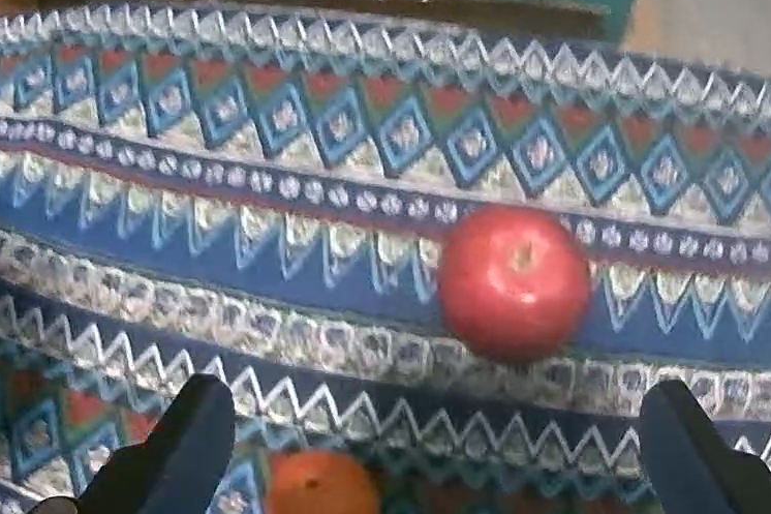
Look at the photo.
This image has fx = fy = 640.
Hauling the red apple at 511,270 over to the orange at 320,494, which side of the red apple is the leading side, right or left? left
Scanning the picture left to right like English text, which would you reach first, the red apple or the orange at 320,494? the orange
